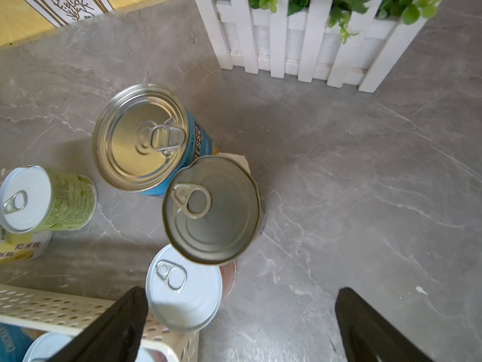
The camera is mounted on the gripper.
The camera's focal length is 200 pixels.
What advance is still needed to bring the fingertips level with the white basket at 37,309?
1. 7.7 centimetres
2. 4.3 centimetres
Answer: 1. 7.7 centimetres
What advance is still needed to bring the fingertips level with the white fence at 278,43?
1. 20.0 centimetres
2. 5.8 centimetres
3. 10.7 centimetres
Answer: 1. 20.0 centimetres
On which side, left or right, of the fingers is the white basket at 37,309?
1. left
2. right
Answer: 1. left
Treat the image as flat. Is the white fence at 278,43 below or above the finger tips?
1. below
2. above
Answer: 2. above
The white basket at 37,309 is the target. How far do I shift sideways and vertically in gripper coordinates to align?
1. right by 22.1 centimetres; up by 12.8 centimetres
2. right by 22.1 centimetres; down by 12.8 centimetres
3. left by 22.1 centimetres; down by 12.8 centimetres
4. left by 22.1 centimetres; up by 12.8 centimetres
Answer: 3. left by 22.1 centimetres; down by 12.8 centimetres
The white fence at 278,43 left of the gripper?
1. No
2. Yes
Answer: 1. No
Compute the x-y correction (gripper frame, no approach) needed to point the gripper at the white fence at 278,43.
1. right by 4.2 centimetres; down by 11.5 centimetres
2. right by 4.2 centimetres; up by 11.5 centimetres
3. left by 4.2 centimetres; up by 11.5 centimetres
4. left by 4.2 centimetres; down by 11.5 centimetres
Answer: 2. right by 4.2 centimetres; up by 11.5 centimetres
